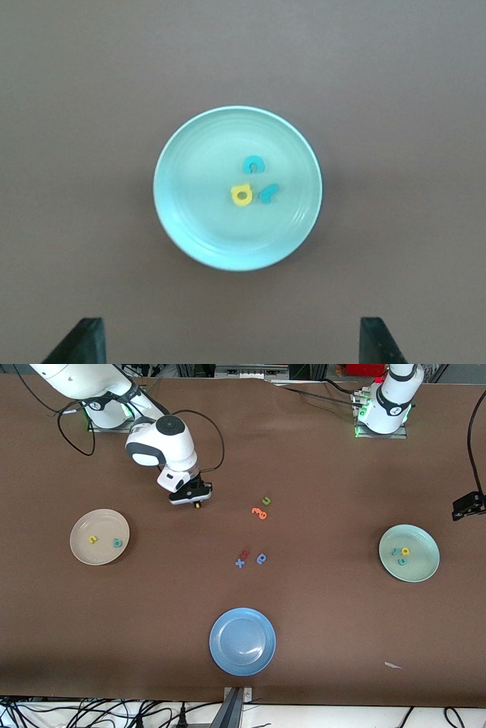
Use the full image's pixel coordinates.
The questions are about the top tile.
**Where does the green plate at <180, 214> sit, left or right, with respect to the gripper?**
Left.

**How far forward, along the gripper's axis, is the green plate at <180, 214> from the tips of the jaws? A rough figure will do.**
Around 14 in forward.

